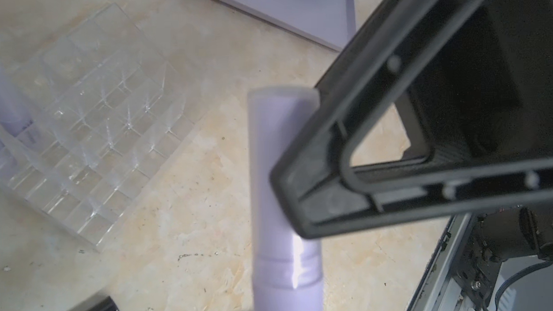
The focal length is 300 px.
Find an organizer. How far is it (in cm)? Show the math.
Position in the image: (117, 109)
Endpoints: (25, 200), (147, 40)
Size in pixels = sqrt((147 - 25)**2 + (200 - 40)**2) = 201 px
Real size ~ 17.9 cm
Distance from the camera = focal length * real size / size in pixels = 300 * 17.9 / 201 = 26.7 cm
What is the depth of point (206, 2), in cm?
35.8
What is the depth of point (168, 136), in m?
0.288
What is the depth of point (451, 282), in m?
0.388
